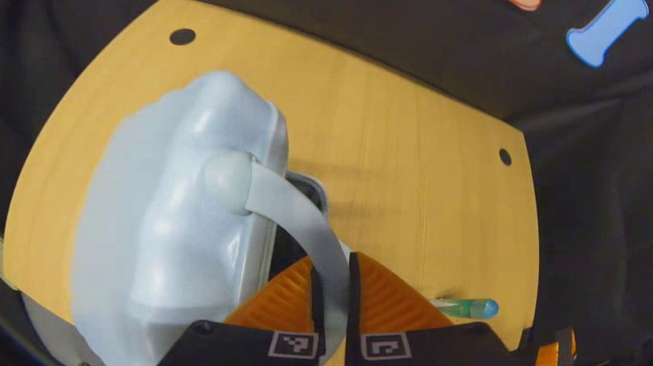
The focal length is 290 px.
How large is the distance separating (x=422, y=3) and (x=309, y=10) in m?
0.216

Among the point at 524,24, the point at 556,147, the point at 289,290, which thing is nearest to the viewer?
the point at 289,290

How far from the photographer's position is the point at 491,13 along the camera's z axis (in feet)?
1.117

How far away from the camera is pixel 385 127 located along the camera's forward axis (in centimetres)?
48.2

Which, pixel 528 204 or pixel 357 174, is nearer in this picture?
pixel 357 174

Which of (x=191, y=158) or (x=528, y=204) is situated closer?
(x=191, y=158)

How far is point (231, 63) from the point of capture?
42.4 cm

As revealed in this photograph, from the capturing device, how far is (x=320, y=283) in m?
0.112

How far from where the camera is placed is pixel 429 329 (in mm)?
69

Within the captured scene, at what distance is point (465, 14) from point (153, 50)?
1.837ft

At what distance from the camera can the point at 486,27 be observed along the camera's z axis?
0.373 metres

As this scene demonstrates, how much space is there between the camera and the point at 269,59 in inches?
17.95

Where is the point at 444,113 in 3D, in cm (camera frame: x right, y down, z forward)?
(25.7, -16.7, 56.1)

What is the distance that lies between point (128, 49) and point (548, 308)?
107.3 centimetres

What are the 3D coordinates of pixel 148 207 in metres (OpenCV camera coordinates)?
(-0.084, 0.017, 0.115)

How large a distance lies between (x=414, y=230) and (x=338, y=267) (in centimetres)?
34.0

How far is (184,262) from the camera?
109 mm
